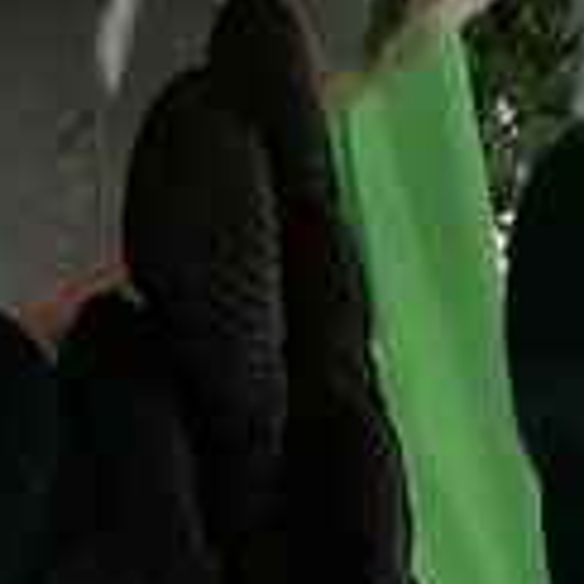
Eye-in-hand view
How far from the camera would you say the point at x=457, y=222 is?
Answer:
About 149 centimetres.
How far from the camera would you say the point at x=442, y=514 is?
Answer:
About 162 centimetres.
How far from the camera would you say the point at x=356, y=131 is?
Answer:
About 148 centimetres.
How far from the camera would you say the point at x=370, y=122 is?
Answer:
About 149 centimetres.
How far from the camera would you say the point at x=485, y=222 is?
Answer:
About 149 centimetres.
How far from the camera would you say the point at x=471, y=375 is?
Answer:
About 154 centimetres.
